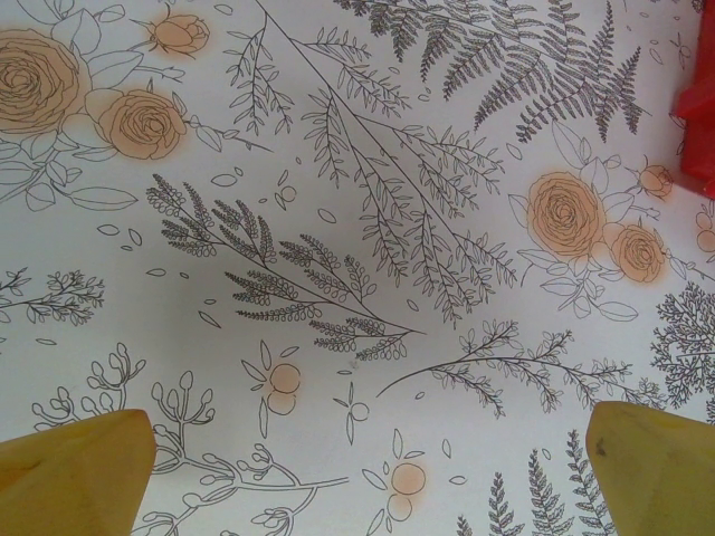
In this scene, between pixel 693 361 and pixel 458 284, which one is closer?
pixel 458 284

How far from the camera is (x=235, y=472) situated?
0.474 feet

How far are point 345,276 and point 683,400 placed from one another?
0.530 ft

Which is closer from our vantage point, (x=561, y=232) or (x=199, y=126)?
(x=199, y=126)

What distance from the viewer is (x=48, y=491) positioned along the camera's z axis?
6.6 cm

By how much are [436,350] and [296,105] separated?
0.11 meters

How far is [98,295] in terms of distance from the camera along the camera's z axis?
0.14 meters

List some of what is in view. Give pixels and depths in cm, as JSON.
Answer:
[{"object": "desk", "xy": [358, 223], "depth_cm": 16.9}]

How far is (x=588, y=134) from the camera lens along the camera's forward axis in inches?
8.02

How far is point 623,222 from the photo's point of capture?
20.0 cm

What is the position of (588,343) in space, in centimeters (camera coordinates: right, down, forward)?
(9.7, 3.2, 18.5)

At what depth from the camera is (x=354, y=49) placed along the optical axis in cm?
18.2

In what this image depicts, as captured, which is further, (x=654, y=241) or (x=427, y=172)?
(x=654, y=241)

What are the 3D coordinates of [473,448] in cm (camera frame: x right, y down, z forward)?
(4.3, 6.9, 16.5)

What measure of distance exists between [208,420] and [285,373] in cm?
2.9

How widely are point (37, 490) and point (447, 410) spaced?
0.431 feet

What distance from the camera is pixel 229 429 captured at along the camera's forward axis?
0.15 metres

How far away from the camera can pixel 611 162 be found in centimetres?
20.4
